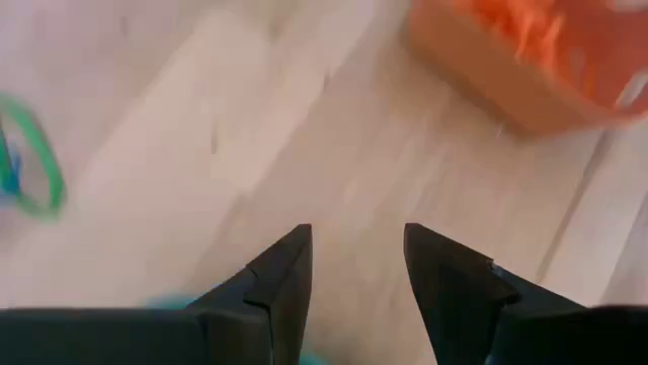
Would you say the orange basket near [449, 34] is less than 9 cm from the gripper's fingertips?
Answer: no
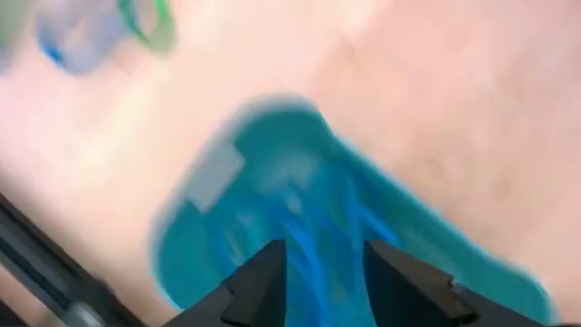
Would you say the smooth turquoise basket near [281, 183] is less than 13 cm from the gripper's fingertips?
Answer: yes
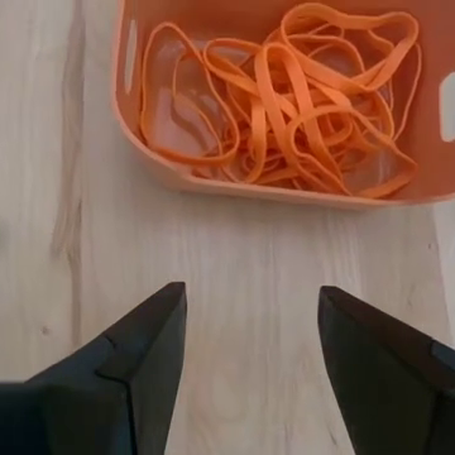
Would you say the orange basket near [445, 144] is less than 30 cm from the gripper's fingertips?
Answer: yes
